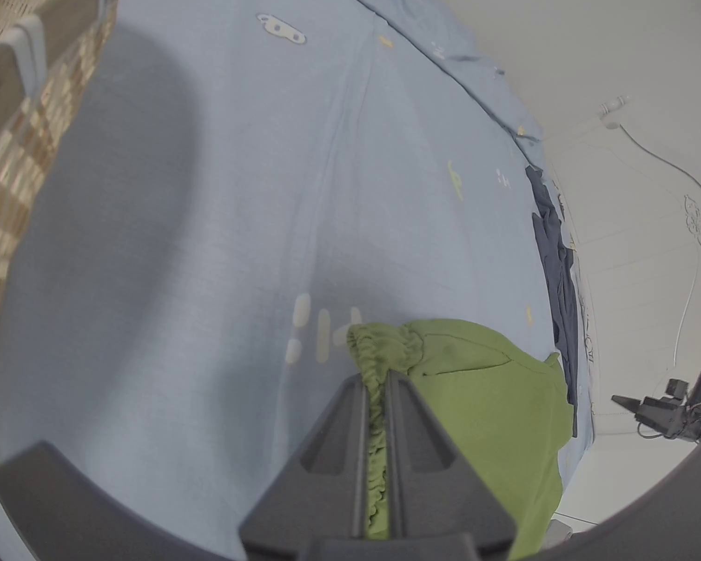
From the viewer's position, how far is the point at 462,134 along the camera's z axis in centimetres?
29.6

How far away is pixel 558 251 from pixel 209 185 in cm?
74.3

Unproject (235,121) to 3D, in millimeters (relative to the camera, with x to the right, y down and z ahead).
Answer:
(-68, -88, 112)

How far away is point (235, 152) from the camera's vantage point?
4.36 inches

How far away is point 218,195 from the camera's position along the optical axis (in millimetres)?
104

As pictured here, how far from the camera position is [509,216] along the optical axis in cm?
32.8

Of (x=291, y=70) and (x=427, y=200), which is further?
(x=427, y=200)

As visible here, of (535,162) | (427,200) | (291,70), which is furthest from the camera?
(535,162)

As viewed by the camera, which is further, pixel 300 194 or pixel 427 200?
pixel 427 200

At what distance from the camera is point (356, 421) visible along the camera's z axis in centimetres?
7.3

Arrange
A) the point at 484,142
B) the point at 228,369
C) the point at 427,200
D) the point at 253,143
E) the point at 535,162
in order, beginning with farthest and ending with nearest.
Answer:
the point at 535,162
the point at 484,142
the point at 427,200
the point at 253,143
the point at 228,369

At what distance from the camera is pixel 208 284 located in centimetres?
9.7

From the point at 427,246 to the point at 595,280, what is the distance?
98.1 centimetres

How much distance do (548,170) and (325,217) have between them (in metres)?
1.302

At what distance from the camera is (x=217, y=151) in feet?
0.345

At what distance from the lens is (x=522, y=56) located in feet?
2.693

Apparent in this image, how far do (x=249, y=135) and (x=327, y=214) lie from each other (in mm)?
64

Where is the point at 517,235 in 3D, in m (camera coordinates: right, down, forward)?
(0.269, -0.068, 0.330)

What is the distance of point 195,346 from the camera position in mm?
90

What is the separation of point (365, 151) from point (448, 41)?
449mm

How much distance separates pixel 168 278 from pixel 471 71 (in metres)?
0.635

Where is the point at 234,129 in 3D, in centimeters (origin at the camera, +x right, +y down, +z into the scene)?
(-6.6, -8.1, 11.2)

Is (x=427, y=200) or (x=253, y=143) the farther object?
(x=427, y=200)
